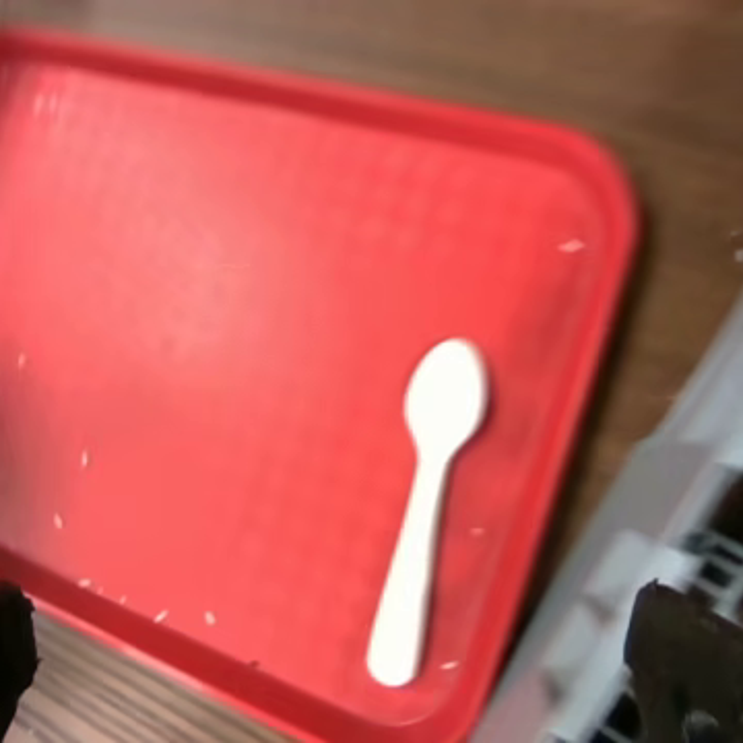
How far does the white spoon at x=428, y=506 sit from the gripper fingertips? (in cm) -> 21.9 cm
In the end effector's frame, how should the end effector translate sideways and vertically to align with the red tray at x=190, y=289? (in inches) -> Left 2.9 in, down 1.5 in
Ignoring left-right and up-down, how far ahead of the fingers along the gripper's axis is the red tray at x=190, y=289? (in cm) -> 26.6 cm
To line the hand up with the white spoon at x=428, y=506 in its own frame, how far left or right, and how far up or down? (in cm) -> Right 4.5 cm, down 11.3 cm
